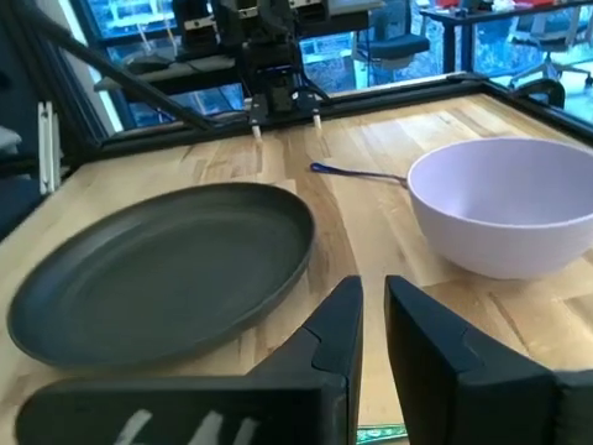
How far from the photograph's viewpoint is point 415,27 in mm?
3327

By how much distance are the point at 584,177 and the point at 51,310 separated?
43.9 centimetres

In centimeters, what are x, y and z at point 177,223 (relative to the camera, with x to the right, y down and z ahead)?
(-12.7, 0.1, 44.6)

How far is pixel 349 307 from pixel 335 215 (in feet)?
1.14

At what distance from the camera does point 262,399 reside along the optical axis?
0.04m

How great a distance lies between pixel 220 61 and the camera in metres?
1.12

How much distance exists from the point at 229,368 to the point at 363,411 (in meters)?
0.10

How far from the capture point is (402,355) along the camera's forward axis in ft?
0.27

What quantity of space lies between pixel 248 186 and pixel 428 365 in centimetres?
39.0

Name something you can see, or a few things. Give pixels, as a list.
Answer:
- narrow slit (376, 308)

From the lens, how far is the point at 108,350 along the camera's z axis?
30.5 cm

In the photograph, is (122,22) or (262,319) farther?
(122,22)

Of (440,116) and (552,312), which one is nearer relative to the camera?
(552,312)

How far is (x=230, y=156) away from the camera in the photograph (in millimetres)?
639

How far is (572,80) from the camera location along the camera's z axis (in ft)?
10.69

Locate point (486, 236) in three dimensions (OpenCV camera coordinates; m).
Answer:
(0.120, 0.009, 0.242)

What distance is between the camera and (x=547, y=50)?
3.20 meters

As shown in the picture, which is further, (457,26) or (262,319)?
(457,26)
